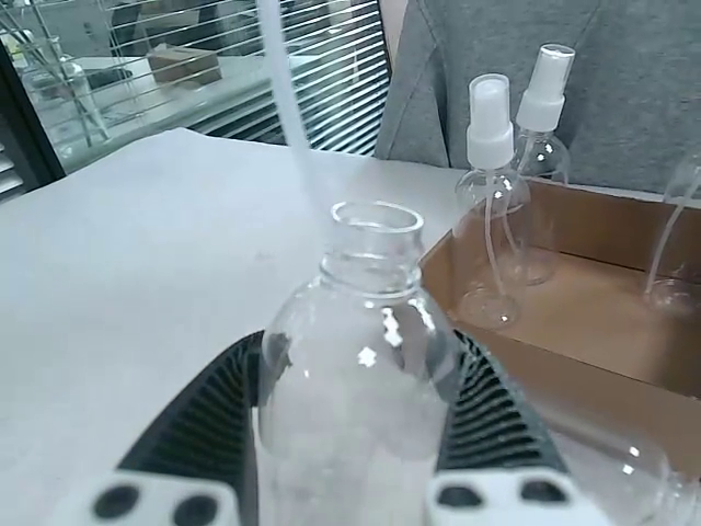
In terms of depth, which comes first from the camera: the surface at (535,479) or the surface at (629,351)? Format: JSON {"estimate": "surface at (535,479)"}
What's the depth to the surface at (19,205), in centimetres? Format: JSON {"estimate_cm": 57.3}
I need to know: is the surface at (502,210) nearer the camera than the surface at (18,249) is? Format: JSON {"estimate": true}
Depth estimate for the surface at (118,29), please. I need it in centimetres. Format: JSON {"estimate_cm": 82.4}
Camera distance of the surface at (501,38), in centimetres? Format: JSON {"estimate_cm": 43.6}
